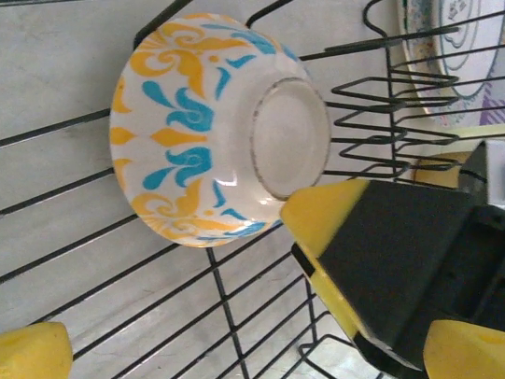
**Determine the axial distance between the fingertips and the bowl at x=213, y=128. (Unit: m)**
0.070 m

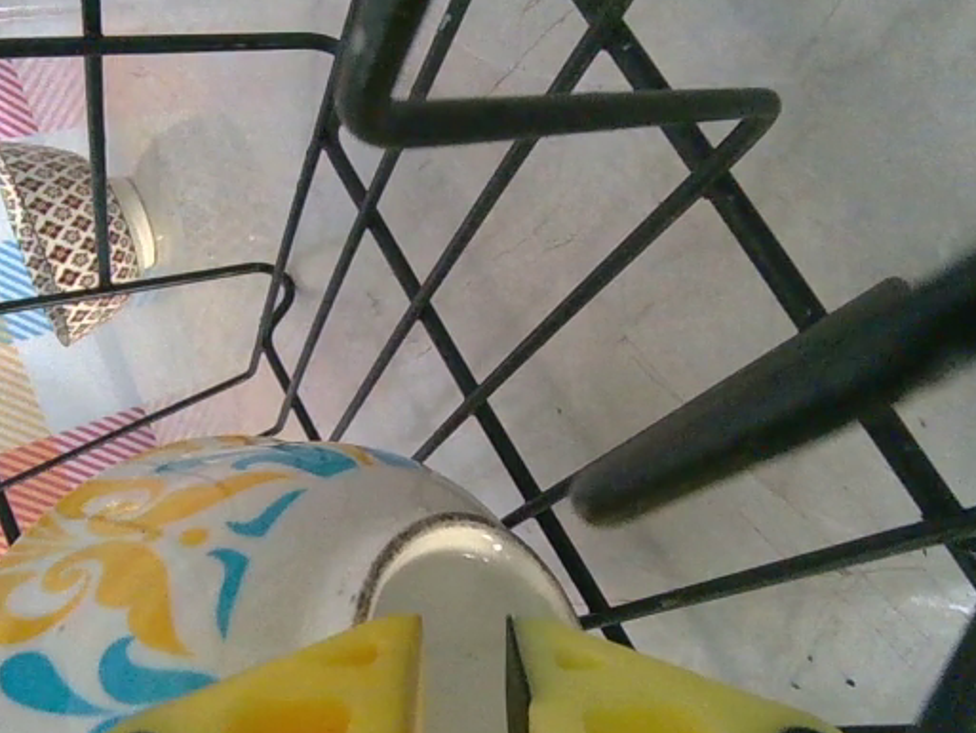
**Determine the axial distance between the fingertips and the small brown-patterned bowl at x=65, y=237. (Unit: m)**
0.304 m

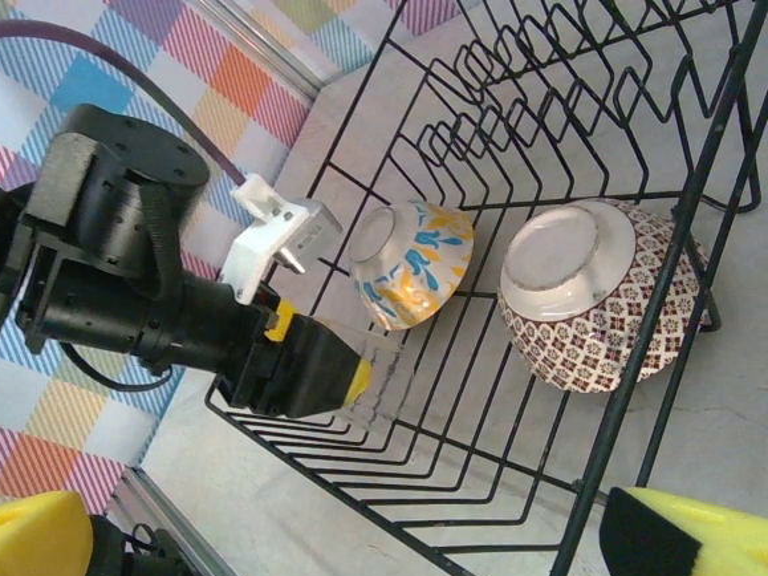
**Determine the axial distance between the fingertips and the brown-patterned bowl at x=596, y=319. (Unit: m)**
0.166 m

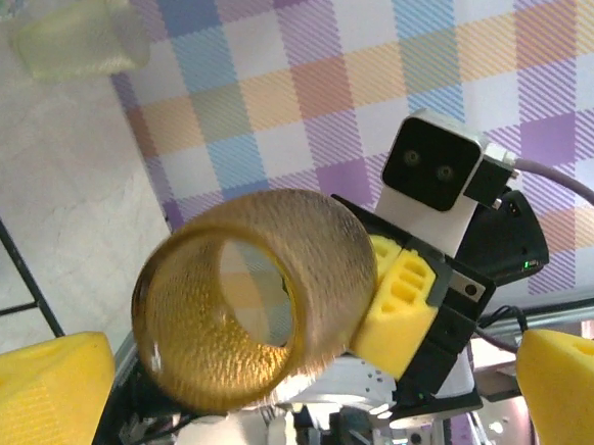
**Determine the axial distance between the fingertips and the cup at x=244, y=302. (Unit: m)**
0.032 m

